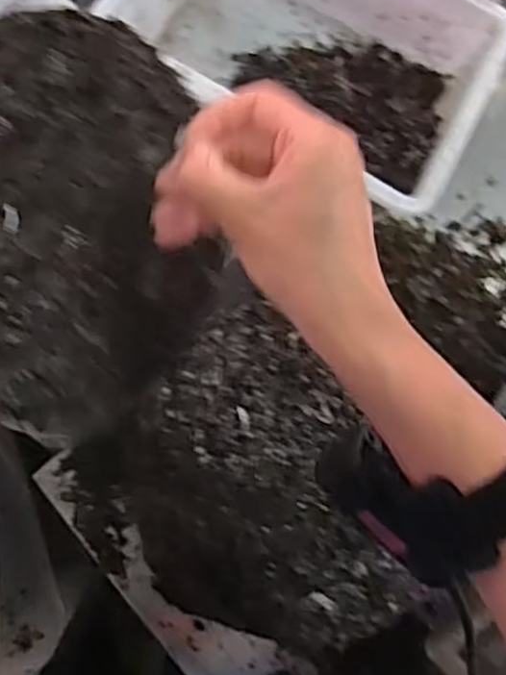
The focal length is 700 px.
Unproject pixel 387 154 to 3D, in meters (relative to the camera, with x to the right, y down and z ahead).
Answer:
(0.132, -0.183, 0.682)

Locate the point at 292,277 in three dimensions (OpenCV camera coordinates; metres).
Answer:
(0.016, -0.026, 0.289)

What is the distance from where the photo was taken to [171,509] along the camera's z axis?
45.5cm

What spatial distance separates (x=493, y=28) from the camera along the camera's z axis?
709 mm

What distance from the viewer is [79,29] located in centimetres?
32.8

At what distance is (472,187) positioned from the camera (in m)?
0.971

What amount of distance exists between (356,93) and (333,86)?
0.095 ft

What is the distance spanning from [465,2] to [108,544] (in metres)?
0.680

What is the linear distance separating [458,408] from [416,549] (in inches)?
3.24

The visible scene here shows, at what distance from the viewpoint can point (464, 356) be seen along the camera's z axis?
873 millimetres

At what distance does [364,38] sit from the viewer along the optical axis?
78.0cm

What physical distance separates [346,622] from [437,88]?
0.547m

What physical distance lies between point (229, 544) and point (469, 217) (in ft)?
2.113

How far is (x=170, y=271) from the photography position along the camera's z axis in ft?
1.264

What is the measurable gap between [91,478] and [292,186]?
1.853 ft

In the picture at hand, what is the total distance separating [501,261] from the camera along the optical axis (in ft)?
3.075

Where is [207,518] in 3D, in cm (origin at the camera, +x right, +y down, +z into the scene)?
(-2.9, 10.3, 45.3)

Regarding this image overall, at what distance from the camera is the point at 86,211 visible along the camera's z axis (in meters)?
0.356
